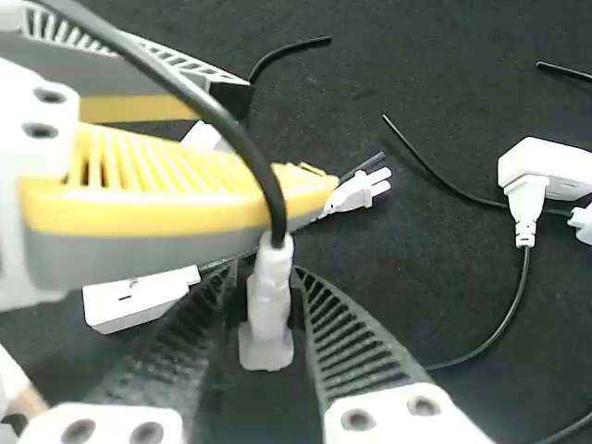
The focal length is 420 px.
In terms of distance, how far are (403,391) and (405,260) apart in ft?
0.520

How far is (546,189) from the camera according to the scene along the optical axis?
0.234m

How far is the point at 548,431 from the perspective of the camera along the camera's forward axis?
0.191 m

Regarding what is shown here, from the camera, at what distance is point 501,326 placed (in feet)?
0.693

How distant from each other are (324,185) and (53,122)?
2.19 inches

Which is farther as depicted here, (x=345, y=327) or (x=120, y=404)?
(x=345, y=327)

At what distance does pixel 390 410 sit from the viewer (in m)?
0.076

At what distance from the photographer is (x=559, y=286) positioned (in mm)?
225

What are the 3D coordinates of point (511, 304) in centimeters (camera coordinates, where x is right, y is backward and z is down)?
(11.4, -22.0, 4.7)

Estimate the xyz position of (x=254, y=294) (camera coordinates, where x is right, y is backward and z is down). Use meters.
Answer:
(-0.009, -0.107, 0.020)

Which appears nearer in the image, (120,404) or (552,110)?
(120,404)

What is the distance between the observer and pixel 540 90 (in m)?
0.296

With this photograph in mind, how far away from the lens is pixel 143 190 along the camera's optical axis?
0.240 feet

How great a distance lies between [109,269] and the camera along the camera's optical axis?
0.071 meters

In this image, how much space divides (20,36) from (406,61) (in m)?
0.270

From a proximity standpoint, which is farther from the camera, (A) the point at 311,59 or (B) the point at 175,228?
(A) the point at 311,59

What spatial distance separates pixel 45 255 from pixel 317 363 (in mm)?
57
